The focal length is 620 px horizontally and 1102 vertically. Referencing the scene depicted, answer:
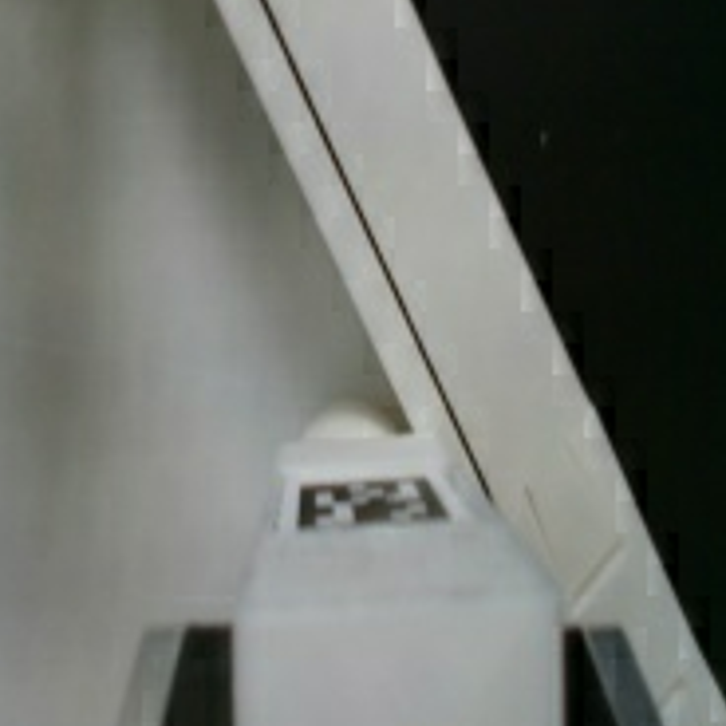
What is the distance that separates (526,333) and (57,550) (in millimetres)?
99

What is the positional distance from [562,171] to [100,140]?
0.348 ft

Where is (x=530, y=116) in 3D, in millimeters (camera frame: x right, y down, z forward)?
(37, -31, 141)

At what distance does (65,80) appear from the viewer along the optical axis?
5.58 inches

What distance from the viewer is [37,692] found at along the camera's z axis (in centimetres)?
13.3

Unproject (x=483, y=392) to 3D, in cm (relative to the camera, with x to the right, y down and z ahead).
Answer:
(2.3, 0.3, 12.1)

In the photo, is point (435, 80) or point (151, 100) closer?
point (435, 80)

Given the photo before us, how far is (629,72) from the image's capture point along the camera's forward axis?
0.139 m

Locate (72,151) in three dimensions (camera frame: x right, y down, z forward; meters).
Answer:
(-0.068, -0.028, 0.143)

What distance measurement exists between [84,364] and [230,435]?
40mm

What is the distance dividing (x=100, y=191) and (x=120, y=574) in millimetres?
51

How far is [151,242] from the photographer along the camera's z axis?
14.5 centimetres

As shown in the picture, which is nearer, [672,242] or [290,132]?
[290,132]

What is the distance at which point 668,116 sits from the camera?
0.140m

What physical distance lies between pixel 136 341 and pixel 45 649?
0.136ft

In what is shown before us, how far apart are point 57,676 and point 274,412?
2.27 inches

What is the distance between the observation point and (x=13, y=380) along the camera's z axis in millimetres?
146

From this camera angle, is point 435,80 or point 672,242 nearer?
point 435,80

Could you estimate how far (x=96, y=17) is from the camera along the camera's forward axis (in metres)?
0.140

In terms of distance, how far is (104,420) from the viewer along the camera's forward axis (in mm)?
132

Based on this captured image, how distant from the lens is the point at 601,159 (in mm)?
141
